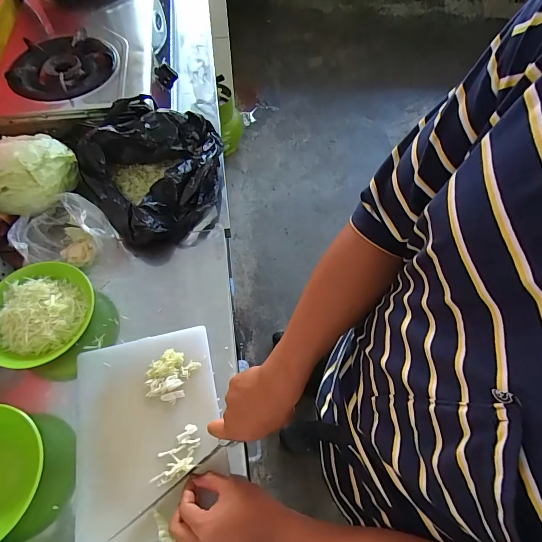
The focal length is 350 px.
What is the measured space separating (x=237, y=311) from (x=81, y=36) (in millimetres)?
972

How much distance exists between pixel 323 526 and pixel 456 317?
0.310m

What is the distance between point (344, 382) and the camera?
1.392 ft

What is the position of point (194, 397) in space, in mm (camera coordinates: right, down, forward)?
(-117, 195, 537)

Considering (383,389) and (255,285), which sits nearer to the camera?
(383,389)

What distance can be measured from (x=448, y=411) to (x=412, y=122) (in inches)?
82.21

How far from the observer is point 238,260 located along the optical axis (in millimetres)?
1495

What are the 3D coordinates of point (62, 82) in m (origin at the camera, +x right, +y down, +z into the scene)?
(-0.416, -0.377, 0.698)

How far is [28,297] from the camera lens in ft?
1.764

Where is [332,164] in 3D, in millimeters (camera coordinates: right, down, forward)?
(315, -544, 1774)

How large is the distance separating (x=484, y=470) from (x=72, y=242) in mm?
695

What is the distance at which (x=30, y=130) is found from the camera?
706 mm

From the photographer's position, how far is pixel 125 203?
0.635 metres

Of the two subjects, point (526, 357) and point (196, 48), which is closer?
point (526, 357)

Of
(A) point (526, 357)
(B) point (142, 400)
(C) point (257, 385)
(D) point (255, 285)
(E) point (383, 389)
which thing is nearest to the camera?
(A) point (526, 357)

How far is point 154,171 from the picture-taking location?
0.717 m

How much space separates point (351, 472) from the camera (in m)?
0.425

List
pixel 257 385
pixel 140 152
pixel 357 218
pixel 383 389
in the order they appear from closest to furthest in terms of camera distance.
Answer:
pixel 383 389
pixel 357 218
pixel 257 385
pixel 140 152

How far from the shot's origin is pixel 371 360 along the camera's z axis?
0.354m

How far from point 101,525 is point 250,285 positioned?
105.4 centimetres

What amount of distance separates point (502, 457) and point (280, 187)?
1580 millimetres

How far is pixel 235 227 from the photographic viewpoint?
61.57 inches

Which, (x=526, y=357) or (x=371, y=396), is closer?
(x=526, y=357)
